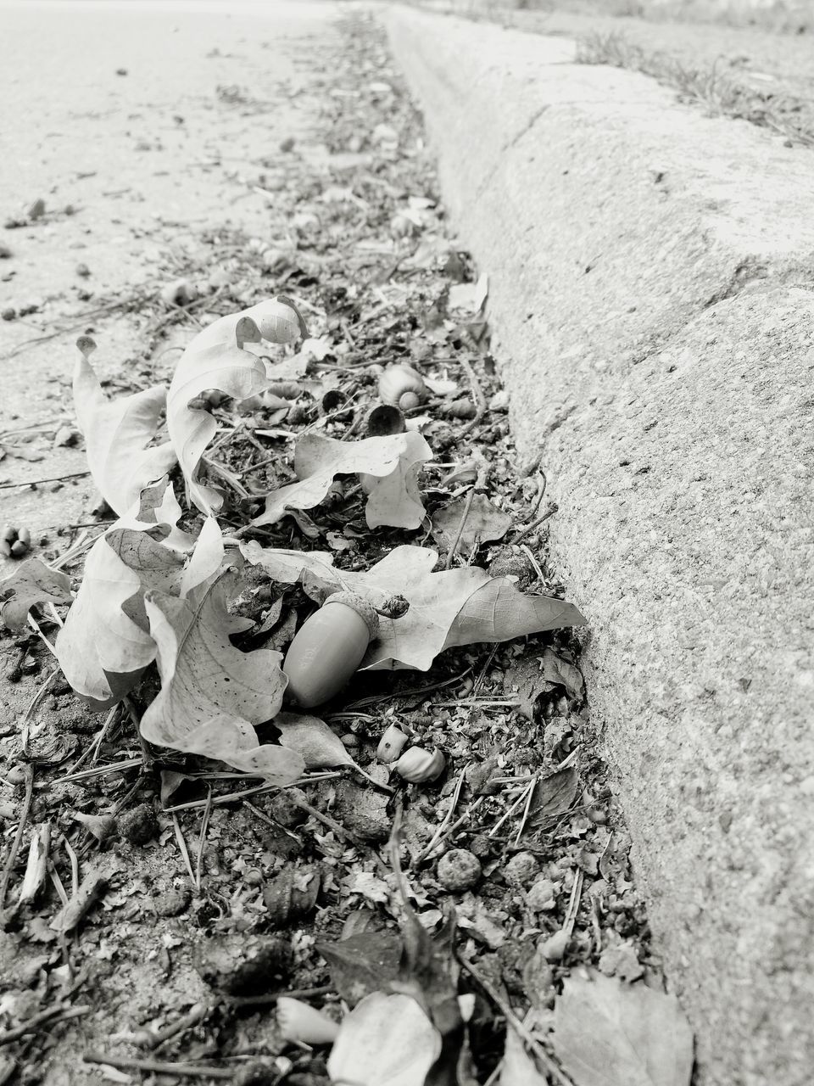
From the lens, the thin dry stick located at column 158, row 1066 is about 0.203 m away.
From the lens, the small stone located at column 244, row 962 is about 0.213 m away.
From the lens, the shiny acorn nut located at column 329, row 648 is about 0.257 m away.
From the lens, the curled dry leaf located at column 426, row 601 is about 0.275 m away.
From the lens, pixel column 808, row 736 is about 0.205 m away.
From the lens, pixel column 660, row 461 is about 0.269 m away.
